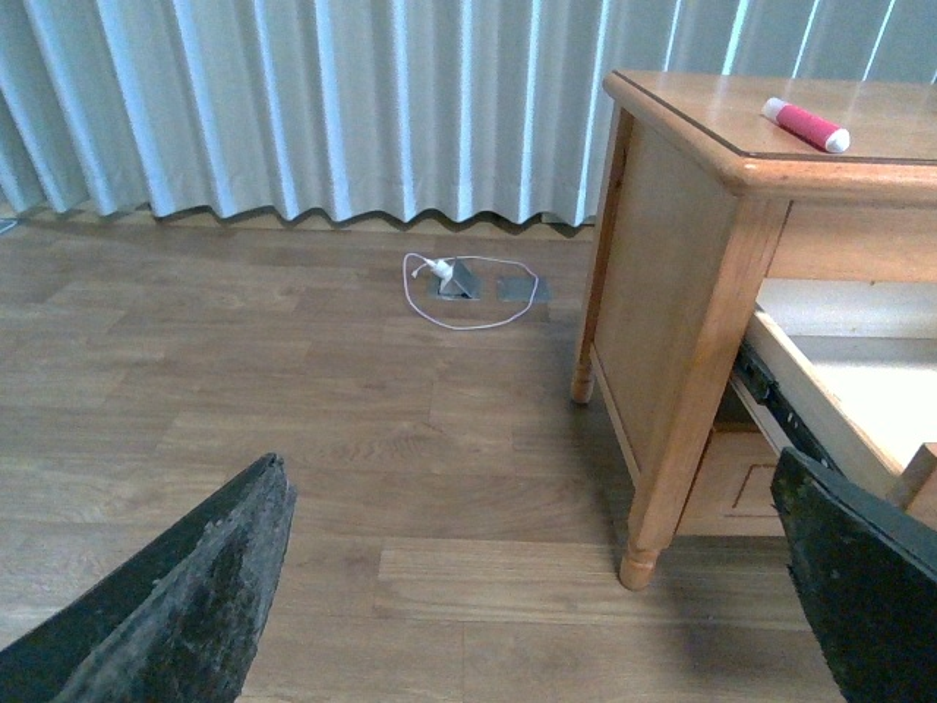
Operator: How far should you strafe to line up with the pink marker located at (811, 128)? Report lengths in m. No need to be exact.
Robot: Just about 0.24 meters to the right.
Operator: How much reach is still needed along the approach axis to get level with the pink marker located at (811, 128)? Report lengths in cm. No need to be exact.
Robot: Estimated 36 centimeters.
